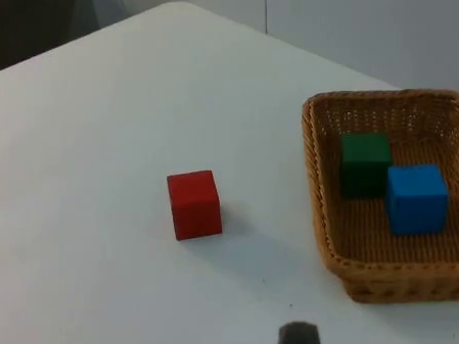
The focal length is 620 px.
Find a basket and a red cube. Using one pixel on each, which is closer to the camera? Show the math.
Basket: at (424, 276), depth ≈ 51.8 cm
Red cube: at (193, 204), depth ≈ 61.7 cm
Compare the depths: 51.8 < 61.7
Answer: basket
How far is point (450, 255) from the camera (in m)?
0.608
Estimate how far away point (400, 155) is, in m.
0.733
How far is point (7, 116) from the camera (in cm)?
82.6
